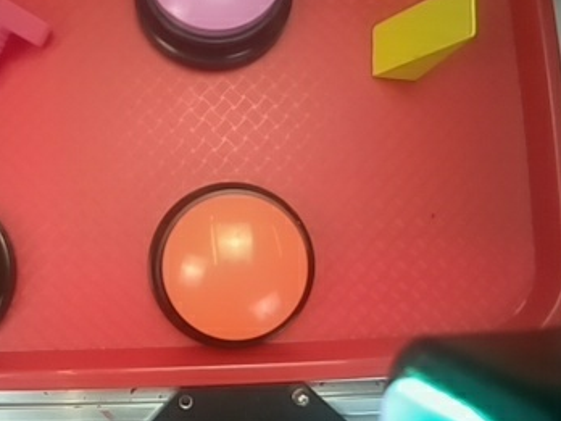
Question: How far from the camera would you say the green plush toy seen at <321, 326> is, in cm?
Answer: I can't spot any green plush toy.

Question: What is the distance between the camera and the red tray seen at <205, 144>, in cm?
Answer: That's 29.8 cm.

